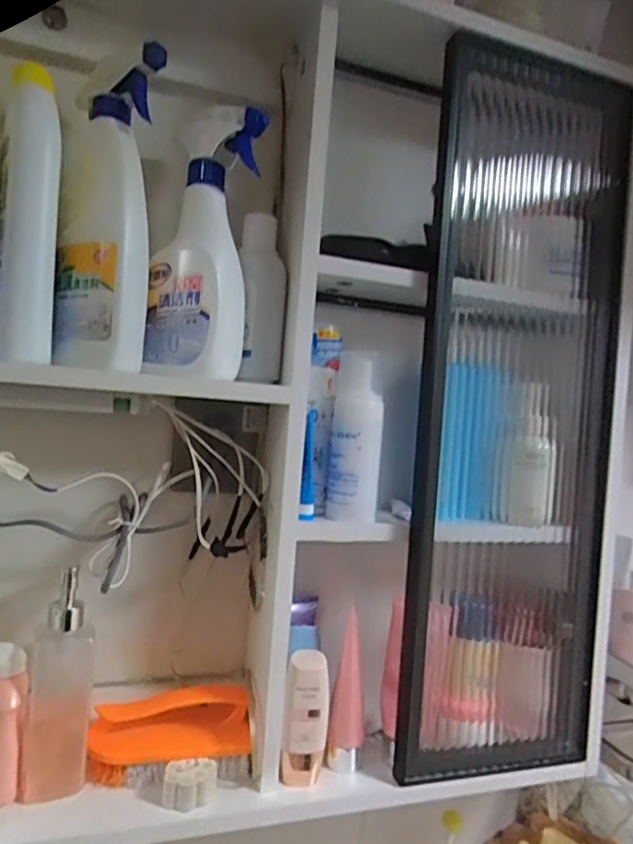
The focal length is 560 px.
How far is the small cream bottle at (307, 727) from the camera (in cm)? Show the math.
Opposite edges: (311, 649), (300, 787)
Physical span across the view ~ 12.0 cm
Span in pixels = sqrt((311 - 300)**2 + (787 - 649)**2) = 138 px
Depth = focal length * physical span / span in pixels = 560 * 12.0 / 138 = 48.7 cm
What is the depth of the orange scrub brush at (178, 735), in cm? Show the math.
Opposite edges: (87, 742), (250, 731)
Physical span across the view ~ 13.9 cm
Span in pixels = sqrt((250 - 87)**2 + (742 - 731)**2) = 163 px
Depth = focal length * physical span / span in pixels = 560 * 13.9 / 163 = 47.8 cm
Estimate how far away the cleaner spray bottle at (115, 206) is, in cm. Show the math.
Opposite edges: (120, 56), (94, 370)
Physical span across the view ~ 26.5 cm
Span in pixels = sqrt((120 - 94)**2 + (370 - 56)**2) = 315 px
Depth = focal length * physical span / span in pixels = 560 * 26.5 / 315 = 47.1 cm
